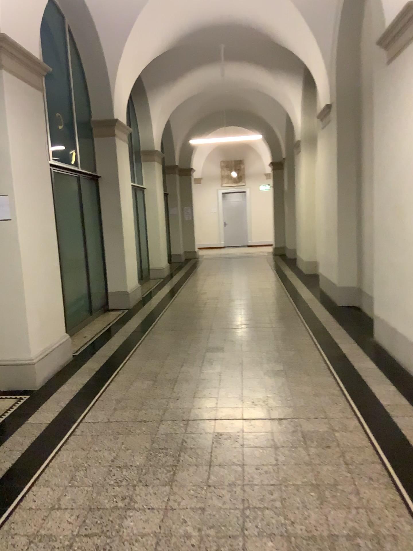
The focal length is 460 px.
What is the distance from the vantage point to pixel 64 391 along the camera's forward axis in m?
4.02

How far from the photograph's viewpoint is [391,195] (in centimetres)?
428

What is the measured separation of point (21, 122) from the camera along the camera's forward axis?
405 centimetres

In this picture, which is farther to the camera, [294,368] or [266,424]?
[294,368]

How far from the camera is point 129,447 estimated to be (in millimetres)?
2982

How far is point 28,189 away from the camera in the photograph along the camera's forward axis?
414 cm

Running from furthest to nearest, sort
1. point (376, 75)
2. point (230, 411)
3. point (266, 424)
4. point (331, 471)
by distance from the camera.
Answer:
point (376, 75) > point (230, 411) > point (266, 424) > point (331, 471)

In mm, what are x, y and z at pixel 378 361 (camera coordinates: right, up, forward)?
(1616, -860, 4273)

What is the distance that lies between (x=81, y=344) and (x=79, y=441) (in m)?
1.90

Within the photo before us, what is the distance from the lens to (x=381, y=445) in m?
2.83

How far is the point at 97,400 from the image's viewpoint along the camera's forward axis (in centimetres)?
378

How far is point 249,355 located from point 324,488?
230 centimetres

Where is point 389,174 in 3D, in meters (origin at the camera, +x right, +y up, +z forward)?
(1.75, 0.90, 4.35)

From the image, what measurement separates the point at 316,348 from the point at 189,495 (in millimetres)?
2666

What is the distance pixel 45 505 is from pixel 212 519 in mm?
899

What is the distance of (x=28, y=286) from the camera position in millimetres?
4133

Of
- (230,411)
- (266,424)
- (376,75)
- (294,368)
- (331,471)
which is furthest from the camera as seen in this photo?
(376,75)

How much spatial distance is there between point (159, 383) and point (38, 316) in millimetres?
1341

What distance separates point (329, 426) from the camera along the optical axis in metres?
3.12

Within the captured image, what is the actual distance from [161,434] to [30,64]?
11.4 ft

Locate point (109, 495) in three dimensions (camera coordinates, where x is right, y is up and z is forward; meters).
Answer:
(-0.52, -1.23, 2.49)

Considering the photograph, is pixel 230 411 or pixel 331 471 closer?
pixel 331 471
